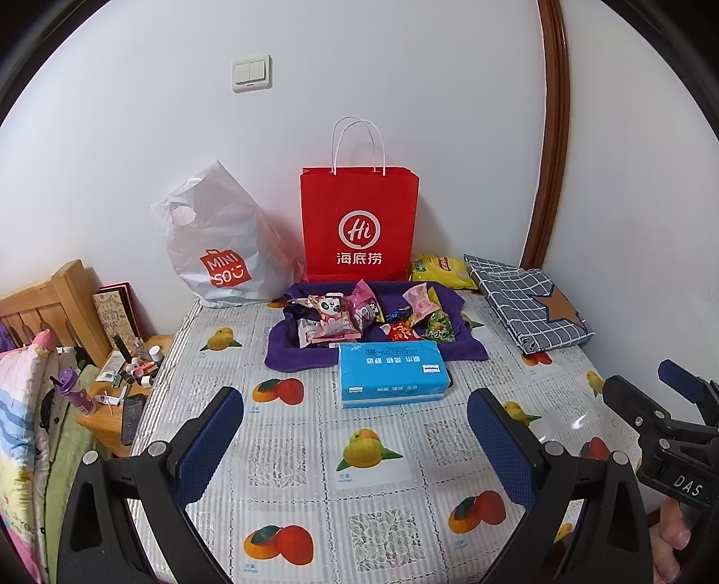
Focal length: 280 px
(1) need distance the white plastic bag at (225, 250) to the blue box at (400, 372)
Answer in millimeters. Format: JSON
Solution: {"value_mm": 388}
(2) Looking at this photo, is the white plastic bag at (225, 250) or the checked fabric box at (520, 294) farther from where the picture was taken? Format: JSON
Solution: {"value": "checked fabric box"}
(3) Hey, how wide's the blue box at (400, 372), in millimeters? Format: JSON
Solution: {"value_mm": 94}
